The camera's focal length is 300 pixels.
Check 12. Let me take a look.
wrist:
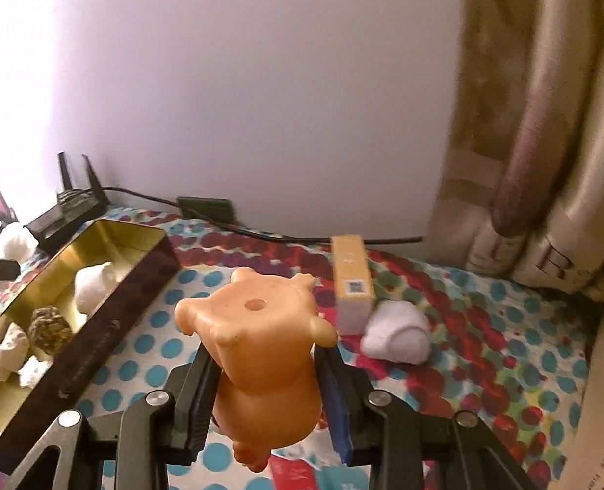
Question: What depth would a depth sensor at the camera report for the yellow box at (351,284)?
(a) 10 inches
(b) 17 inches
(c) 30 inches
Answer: (a) 10 inches

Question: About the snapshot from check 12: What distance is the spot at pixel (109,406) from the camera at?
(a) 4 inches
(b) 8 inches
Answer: (b) 8 inches

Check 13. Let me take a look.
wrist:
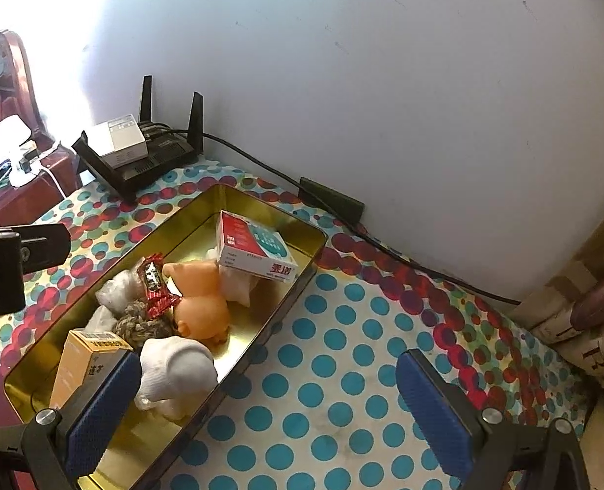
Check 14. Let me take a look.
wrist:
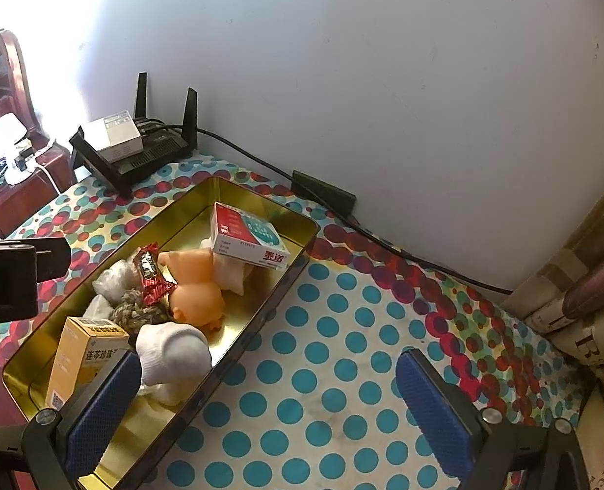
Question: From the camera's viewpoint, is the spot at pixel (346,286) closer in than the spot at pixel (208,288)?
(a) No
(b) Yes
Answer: (a) No

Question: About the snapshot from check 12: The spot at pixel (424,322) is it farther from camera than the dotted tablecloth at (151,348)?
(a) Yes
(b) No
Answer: (b) No

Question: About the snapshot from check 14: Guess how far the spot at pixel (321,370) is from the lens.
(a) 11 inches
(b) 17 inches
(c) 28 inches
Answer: (a) 11 inches

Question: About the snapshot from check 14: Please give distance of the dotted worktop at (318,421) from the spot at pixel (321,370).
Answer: 2 inches

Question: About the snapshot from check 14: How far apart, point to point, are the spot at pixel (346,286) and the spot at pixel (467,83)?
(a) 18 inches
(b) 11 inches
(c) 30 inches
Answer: (b) 11 inches

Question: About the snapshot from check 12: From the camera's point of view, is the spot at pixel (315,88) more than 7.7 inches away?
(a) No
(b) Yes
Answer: (b) Yes

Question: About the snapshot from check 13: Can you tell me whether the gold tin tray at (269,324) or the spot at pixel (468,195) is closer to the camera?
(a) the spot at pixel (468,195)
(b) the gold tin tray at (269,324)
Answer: (b) the gold tin tray at (269,324)

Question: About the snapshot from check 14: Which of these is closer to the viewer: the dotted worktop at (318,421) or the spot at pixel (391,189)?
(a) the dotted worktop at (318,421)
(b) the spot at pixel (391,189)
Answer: (a) the dotted worktop at (318,421)

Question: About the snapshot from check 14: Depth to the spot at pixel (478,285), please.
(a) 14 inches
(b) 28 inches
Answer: (a) 14 inches

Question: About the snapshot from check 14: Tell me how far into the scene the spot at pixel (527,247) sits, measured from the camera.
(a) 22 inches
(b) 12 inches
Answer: (b) 12 inches

